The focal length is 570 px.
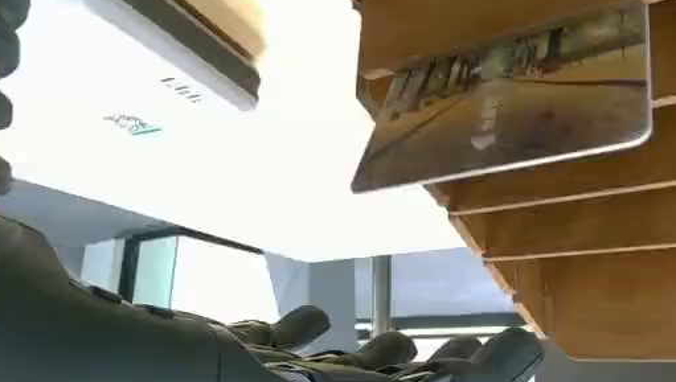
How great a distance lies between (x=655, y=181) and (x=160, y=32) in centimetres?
19.1

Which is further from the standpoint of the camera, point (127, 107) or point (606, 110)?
point (127, 107)

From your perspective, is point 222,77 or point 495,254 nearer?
point 495,254

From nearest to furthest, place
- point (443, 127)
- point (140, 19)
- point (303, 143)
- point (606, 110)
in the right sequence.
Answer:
point (606, 110) < point (443, 127) < point (140, 19) < point (303, 143)

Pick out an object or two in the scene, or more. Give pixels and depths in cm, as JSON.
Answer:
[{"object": "card", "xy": [503, 99], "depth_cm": 10.7}]

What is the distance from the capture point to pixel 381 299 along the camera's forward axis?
2.22 metres

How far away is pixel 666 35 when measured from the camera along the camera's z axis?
0.402 feet

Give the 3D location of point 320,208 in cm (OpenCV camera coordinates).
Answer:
(-1.4, 1.6, 54.0)

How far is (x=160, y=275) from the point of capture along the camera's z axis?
144.69 inches

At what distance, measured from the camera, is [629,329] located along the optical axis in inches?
7.89

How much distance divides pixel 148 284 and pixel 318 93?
12.020 feet

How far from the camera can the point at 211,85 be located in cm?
26.6

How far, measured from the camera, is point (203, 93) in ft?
0.89

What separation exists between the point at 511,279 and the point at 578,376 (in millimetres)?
149

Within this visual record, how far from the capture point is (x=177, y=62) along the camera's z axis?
0.25m

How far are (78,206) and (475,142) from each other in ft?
10.66

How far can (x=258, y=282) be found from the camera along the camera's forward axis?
399.4cm

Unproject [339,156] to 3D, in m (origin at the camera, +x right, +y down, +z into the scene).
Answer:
(0.002, -0.024, 0.412)
